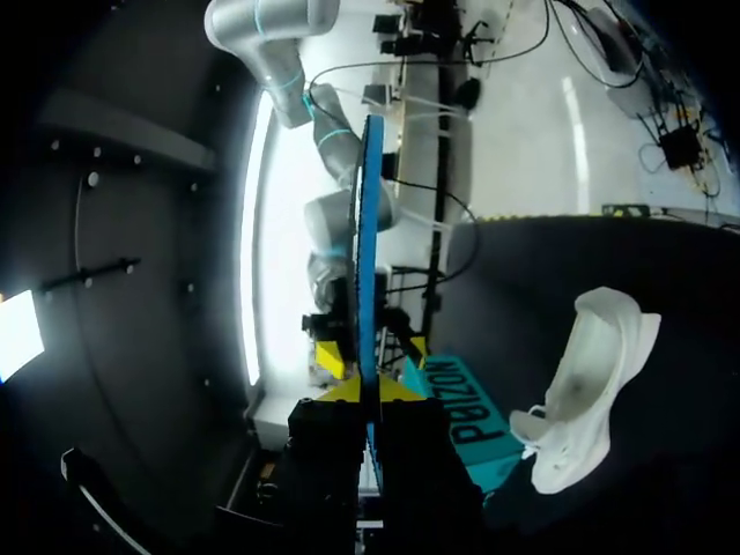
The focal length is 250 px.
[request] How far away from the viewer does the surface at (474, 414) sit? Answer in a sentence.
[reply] It's 16.4 inches away.
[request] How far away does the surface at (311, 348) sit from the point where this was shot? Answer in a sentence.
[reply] The surface at (311, 348) sits about 132.9 inches away.
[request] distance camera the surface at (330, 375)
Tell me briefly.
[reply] 136.4 inches, roughly.
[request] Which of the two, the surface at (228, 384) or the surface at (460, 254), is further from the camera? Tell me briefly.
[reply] Looks like the surface at (228, 384).
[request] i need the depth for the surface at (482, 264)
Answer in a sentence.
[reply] The depth is 22.9 inches.
